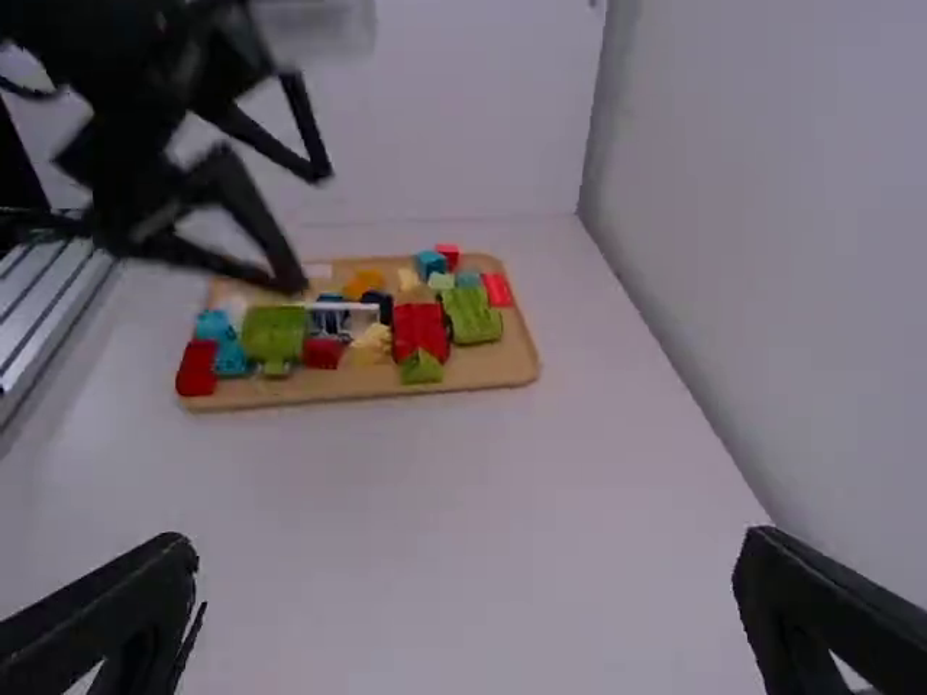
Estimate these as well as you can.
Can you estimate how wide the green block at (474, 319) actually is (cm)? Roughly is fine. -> 5 cm
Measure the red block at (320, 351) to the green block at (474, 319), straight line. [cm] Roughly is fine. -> 18 cm
